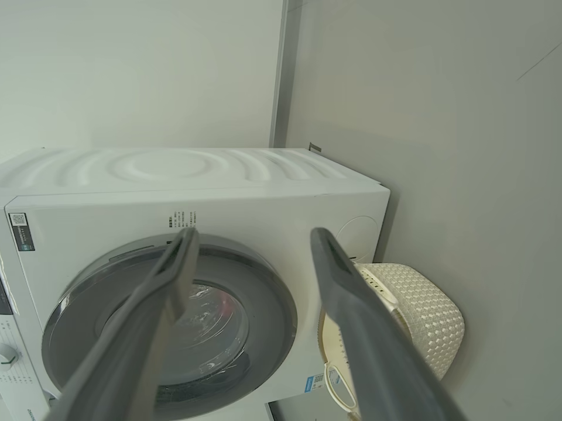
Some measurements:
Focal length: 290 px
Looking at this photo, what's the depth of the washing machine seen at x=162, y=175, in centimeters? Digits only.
58.3
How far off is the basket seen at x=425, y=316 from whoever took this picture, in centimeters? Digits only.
45.3
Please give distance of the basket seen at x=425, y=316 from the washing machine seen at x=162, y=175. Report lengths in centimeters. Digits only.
53.9
